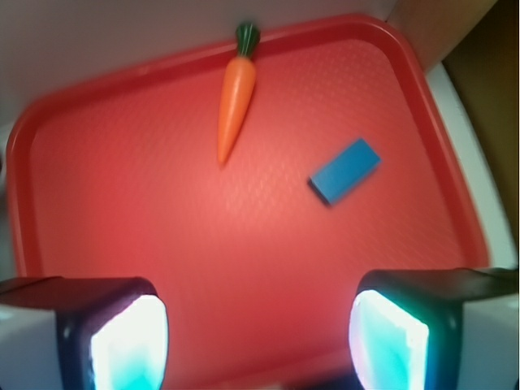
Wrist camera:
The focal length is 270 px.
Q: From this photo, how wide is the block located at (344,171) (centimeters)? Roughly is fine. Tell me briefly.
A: The block located at (344,171) is roughly 3 cm across.
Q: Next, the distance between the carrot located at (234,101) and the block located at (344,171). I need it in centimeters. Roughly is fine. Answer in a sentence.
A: The vector from the carrot located at (234,101) to the block located at (344,171) has a length of 12 cm.
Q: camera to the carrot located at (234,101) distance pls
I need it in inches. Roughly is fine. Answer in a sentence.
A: The distance between the lens and the carrot located at (234,101) is 10 in.
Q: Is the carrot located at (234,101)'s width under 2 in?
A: yep
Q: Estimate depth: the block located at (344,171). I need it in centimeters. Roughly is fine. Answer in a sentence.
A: Looking through the camera, the block located at (344,171) is about 25 cm away.
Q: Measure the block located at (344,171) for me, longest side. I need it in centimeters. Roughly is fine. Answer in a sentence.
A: End to end, the block located at (344,171) spans about 7 cm.
